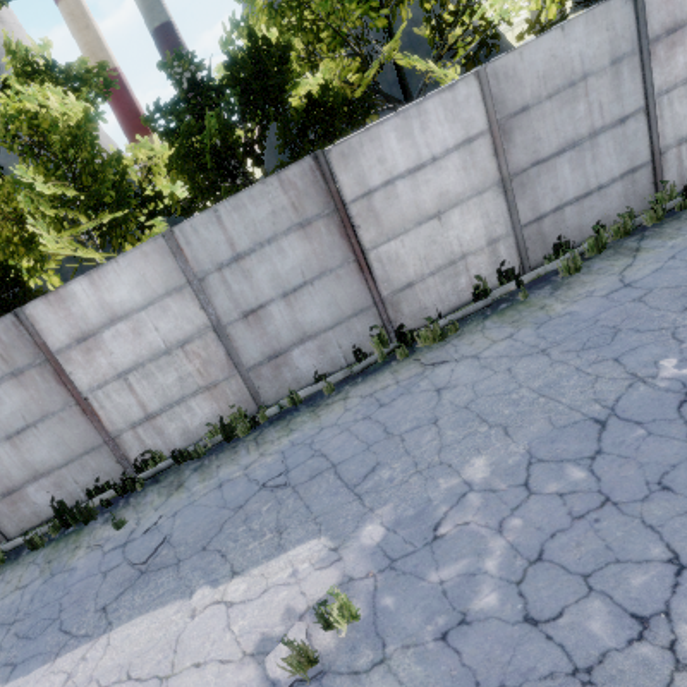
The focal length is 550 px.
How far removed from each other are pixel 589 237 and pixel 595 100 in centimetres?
230

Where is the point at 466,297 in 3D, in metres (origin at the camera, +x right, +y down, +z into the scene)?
(2.33, -0.80, 11.24)

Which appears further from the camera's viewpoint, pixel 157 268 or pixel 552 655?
pixel 157 268

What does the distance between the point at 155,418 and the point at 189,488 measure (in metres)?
1.85

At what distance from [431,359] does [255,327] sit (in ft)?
10.7

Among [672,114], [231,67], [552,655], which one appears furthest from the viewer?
[231,67]

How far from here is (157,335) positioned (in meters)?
9.87

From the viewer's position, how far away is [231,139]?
506 inches

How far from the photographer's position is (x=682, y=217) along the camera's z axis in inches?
429

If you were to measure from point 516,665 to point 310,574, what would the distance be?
2.53 meters

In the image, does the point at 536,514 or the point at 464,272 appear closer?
the point at 536,514

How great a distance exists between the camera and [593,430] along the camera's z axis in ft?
21.4

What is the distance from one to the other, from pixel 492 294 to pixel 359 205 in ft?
10.1

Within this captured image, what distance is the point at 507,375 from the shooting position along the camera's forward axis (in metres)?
8.33

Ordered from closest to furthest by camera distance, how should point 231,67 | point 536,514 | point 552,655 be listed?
point 552,655, point 536,514, point 231,67

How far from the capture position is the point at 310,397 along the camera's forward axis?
34.1 ft

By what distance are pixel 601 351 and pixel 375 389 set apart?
3480 mm

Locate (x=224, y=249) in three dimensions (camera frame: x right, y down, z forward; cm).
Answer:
(-213, -158, 976)

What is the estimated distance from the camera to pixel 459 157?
10.3m

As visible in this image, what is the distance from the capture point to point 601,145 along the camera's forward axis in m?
11.1

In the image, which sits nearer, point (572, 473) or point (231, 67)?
point (572, 473)

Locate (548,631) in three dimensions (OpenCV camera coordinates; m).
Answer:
(1.69, 2.39, 4.43)

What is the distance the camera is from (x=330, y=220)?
10.2m
